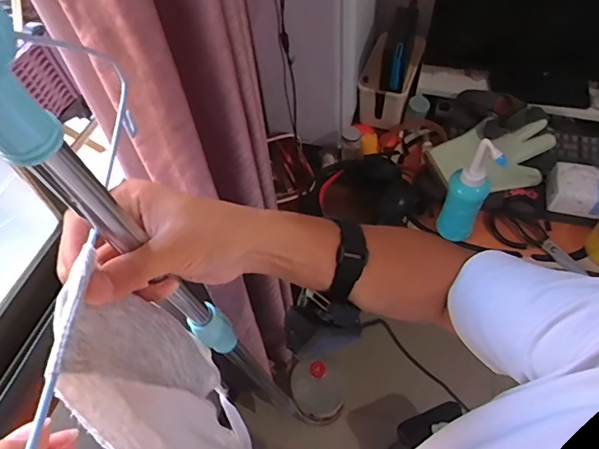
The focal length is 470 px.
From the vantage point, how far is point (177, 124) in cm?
53.7

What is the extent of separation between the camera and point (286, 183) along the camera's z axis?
1.009m

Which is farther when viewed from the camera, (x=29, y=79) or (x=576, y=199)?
(x=576, y=199)

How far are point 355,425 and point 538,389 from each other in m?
1.337

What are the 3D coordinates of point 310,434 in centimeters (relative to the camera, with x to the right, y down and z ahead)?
(3.7, 66.2, 146.9)

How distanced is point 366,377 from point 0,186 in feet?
4.013

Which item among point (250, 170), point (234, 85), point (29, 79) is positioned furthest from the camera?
point (250, 170)

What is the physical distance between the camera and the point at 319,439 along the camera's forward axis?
147.3 centimetres

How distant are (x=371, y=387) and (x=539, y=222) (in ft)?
2.689

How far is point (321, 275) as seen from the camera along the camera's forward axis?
0.354 meters

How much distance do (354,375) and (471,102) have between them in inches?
36.38

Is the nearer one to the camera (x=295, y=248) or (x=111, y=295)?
(x=111, y=295)

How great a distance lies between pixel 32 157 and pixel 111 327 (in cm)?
11.0

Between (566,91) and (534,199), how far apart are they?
0.357m

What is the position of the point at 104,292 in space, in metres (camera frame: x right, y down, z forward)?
(-0.101, 0.035, 0.248)

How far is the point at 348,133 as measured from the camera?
100.3cm

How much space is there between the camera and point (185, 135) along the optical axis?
0.557 meters

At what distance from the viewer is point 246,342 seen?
100.8cm

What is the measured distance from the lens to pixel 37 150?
0.187 meters

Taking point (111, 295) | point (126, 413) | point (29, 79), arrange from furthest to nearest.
point (29, 79) > point (126, 413) > point (111, 295)

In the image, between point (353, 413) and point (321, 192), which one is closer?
point (321, 192)

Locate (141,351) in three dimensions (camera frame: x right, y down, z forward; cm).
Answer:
(-9.2, 7.4, 27.7)

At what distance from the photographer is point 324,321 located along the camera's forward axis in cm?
35.3
